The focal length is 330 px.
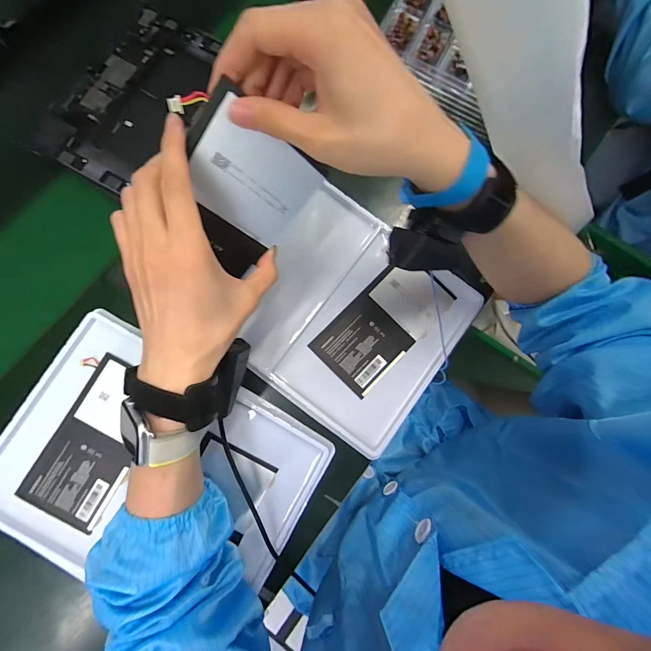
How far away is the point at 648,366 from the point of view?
0.235m

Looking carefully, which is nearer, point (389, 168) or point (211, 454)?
point (389, 168)

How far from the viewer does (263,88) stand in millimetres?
214

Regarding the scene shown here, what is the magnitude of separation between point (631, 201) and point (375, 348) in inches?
23.13

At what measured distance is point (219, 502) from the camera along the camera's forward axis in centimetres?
30.3

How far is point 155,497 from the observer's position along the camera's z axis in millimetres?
245

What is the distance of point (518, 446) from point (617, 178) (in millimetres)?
597

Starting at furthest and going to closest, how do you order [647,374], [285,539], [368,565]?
1. [285,539]
2. [368,565]
3. [647,374]

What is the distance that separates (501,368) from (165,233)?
0.726 meters

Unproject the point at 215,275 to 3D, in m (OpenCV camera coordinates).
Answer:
(-0.076, -0.034, 0.225)

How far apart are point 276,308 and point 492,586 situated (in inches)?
12.51

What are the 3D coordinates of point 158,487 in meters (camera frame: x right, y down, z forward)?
(-0.124, 0.120, 0.242)

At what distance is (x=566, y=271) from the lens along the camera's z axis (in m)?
0.280

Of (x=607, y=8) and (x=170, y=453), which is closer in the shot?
(x=170, y=453)

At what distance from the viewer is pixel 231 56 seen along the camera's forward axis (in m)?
0.188

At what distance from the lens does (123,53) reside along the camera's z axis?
0.429 m

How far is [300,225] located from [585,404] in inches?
13.22

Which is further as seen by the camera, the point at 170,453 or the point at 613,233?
the point at 613,233

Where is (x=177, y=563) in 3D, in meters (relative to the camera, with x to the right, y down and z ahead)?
(-0.111, 0.180, 0.246)

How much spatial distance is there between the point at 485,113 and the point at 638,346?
0.215 meters

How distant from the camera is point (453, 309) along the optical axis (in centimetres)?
40.8

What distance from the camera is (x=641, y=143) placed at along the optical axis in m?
0.541

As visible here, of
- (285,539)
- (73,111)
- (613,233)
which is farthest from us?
(613,233)
